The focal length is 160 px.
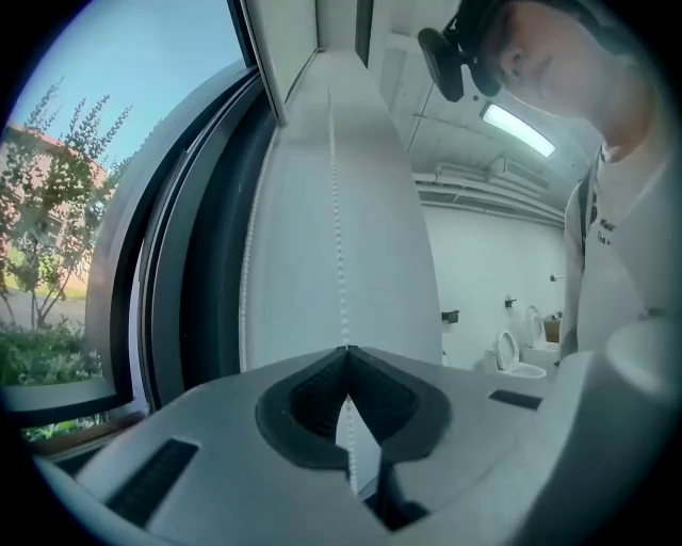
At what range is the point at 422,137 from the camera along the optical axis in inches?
49.61

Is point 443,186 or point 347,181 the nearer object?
point 347,181

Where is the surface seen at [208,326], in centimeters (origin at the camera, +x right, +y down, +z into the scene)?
(-13.4, 5.5, 12.8)

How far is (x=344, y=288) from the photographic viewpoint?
166 millimetres

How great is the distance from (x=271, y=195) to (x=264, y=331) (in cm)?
17.1

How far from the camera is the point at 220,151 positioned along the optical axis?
0.152 meters

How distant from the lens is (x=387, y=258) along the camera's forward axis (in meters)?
0.170

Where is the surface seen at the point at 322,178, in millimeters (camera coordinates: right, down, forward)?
(-27, -124, 196)

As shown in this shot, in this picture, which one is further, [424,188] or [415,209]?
[424,188]

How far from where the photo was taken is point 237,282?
0.534 ft

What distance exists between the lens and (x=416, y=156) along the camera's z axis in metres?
1.506

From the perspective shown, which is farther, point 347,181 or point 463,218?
point 463,218

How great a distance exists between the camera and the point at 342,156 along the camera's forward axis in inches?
8.07

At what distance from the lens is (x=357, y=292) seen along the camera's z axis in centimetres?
16.4

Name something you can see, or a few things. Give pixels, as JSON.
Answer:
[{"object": "chain", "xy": [335, 213]}]

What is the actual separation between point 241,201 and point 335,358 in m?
0.199

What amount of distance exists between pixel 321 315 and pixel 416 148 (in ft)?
6.679

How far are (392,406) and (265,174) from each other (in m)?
0.289
